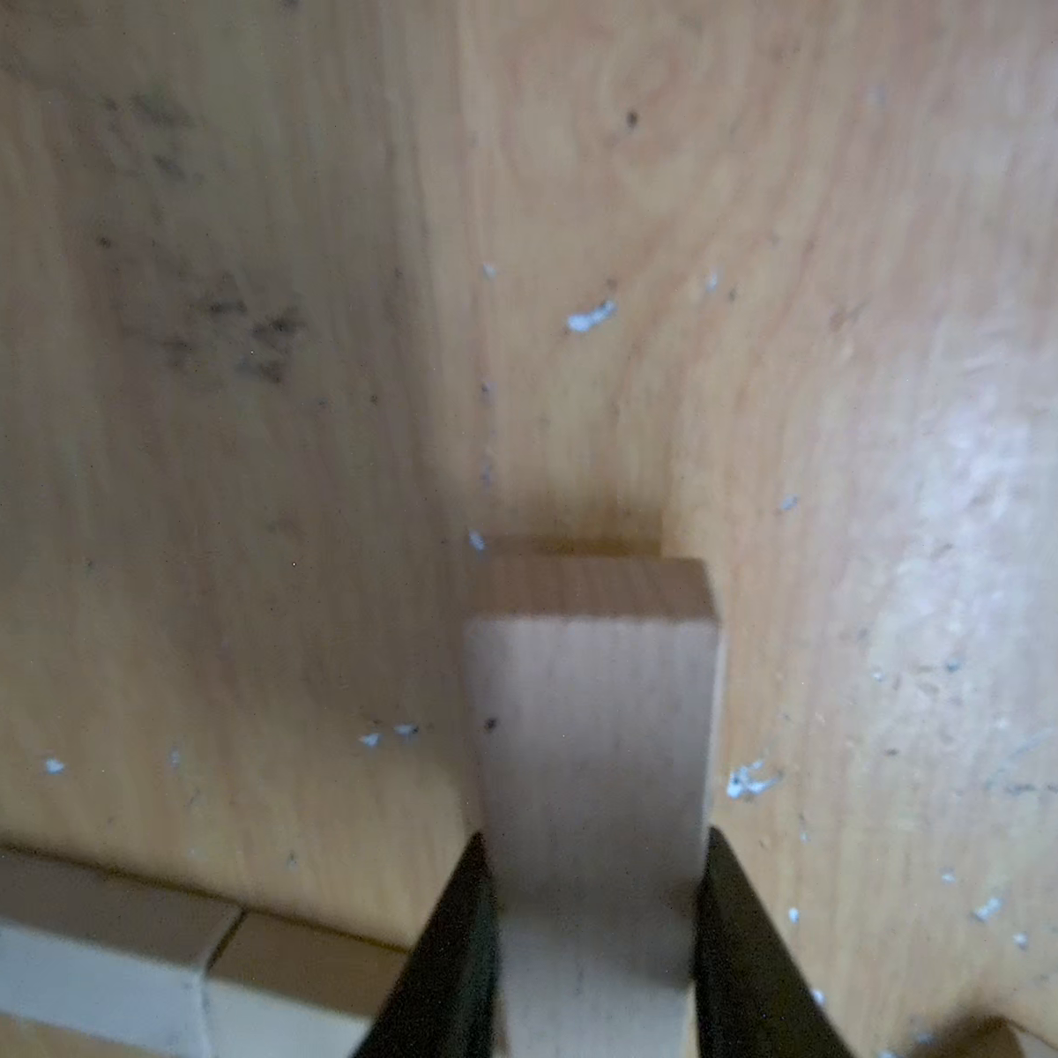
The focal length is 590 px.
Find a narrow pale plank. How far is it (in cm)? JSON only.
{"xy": [595, 637], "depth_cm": 6.6}
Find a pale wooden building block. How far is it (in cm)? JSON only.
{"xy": [66, 945], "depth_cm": 11.7}
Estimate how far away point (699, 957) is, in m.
0.086
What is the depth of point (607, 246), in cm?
7.3
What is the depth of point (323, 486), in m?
0.090
